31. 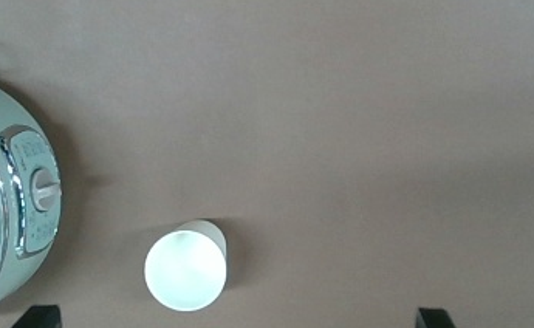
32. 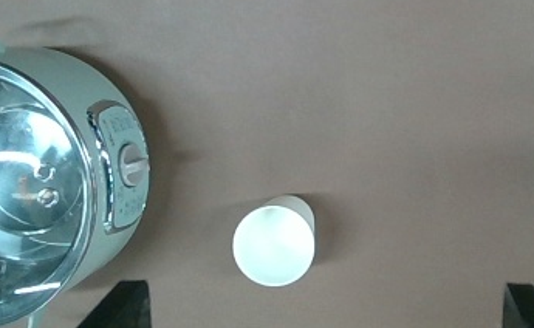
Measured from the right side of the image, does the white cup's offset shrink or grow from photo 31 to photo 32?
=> shrink
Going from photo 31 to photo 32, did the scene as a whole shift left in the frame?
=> no
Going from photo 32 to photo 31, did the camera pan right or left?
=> right
